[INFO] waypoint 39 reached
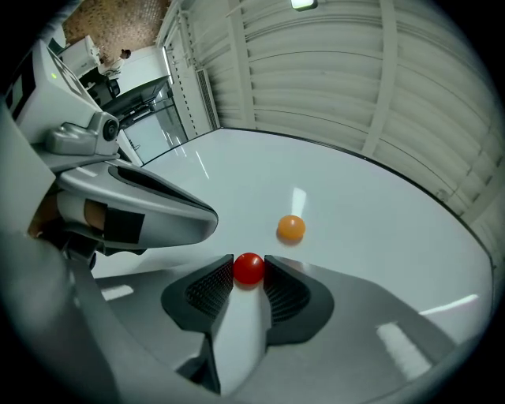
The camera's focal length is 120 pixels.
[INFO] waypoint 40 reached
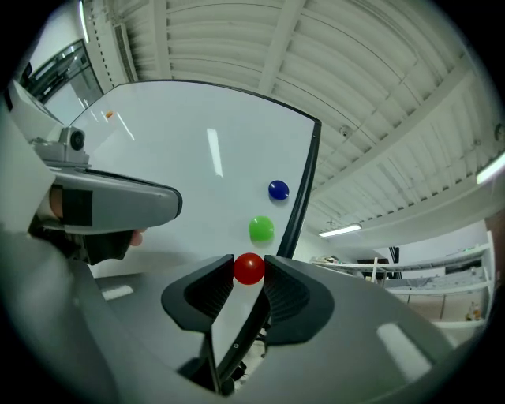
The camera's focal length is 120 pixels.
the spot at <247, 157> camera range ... 182 mm
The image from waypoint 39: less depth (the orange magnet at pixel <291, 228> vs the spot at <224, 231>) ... the orange magnet at pixel <291, 228>
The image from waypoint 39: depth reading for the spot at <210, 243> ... 137 mm
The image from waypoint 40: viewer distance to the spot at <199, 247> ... 123 mm
